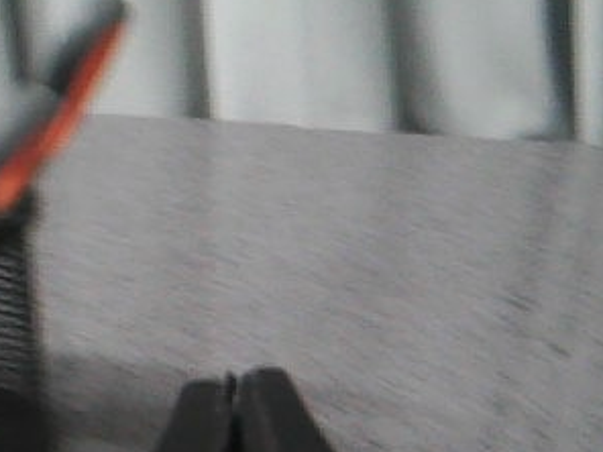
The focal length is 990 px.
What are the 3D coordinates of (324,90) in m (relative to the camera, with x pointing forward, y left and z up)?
(0.652, -0.015, 0.089)

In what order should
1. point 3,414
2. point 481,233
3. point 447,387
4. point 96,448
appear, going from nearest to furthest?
1. point 3,414
2. point 96,448
3. point 447,387
4. point 481,233

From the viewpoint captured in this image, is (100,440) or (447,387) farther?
(447,387)

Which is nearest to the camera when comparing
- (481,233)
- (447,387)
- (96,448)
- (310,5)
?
(96,448)

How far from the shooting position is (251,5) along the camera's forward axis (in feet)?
2.123

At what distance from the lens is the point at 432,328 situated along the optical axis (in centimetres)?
43.2

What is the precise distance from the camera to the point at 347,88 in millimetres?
653

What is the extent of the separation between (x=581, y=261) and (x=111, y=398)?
234 mm

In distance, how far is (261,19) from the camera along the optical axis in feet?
2.123

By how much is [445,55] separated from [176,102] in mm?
189

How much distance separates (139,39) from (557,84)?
281mm

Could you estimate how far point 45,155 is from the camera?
10.54 inches

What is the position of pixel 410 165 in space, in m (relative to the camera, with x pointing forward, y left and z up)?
(0.599, -0.065, 0.036)

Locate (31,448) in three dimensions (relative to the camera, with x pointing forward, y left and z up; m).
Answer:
(0.343, 0.093, -0.076)

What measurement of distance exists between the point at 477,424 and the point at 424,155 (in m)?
0.267

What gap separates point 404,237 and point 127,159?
7.74 inches

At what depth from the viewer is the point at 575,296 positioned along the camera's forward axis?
455 millimetres

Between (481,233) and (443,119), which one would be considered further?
(443,119)

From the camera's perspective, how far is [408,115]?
68.3cm

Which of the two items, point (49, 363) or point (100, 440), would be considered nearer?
point (100, 440)

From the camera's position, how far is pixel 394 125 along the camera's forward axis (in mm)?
671

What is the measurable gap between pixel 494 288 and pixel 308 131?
0.232m

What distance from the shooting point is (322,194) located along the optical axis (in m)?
0.564
